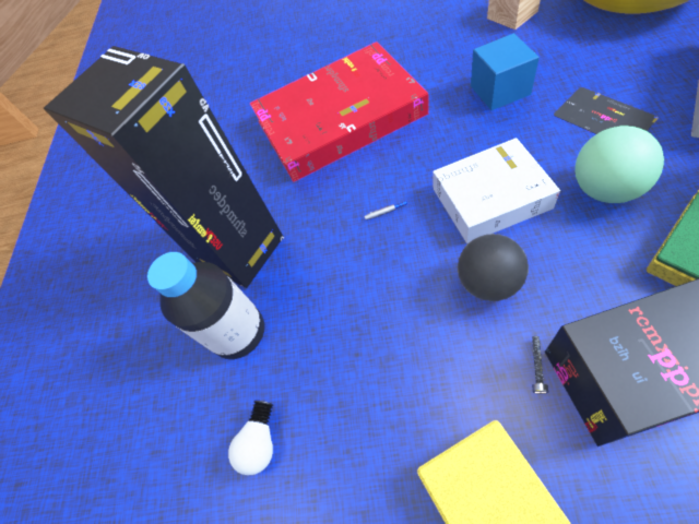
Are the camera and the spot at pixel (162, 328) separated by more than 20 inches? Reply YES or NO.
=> NO
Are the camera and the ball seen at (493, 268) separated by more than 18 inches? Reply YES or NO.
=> NO
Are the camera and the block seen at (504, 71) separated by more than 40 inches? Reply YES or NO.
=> NO
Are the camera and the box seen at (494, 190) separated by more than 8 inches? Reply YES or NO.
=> YES
